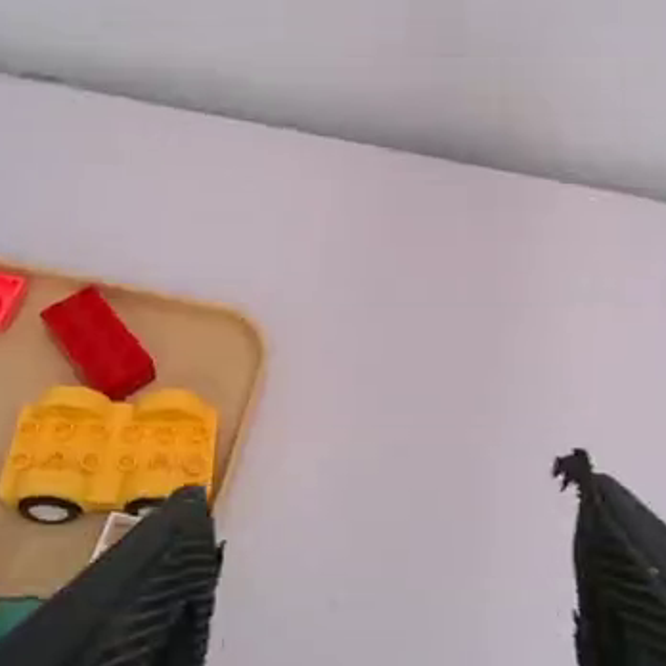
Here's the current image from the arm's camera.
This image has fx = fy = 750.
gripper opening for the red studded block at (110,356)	0.032 meters
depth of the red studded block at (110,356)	0.390 meters
